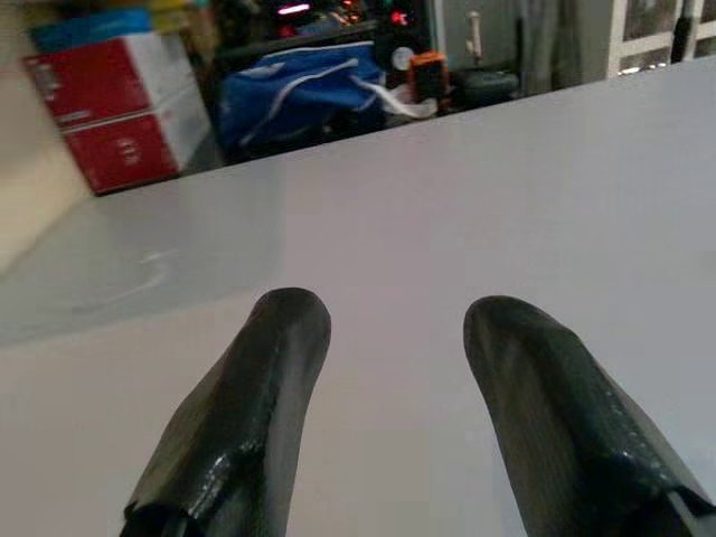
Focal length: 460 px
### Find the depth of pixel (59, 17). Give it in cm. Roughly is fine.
80 centimeters

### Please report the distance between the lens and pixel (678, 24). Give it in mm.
939 millimeters

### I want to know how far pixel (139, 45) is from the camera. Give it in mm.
730 millimeters

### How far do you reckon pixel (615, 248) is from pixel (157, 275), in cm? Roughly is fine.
40 centimeters

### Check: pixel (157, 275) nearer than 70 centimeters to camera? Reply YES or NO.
YES

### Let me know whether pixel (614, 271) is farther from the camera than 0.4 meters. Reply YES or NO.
NO

